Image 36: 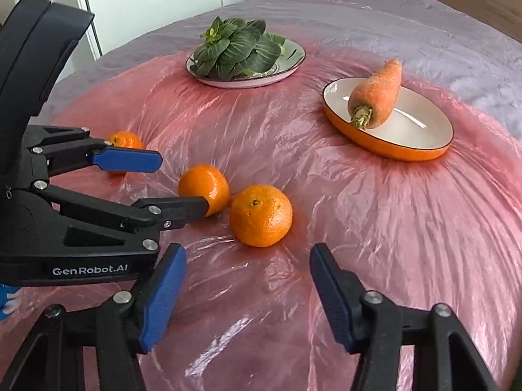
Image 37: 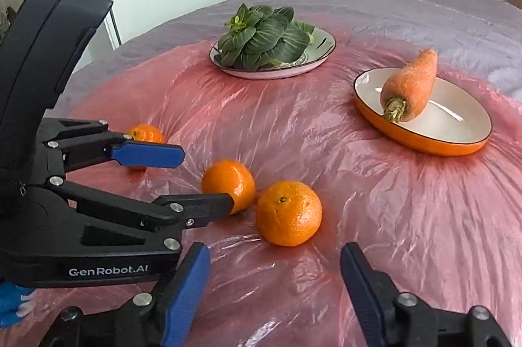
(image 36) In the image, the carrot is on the right.
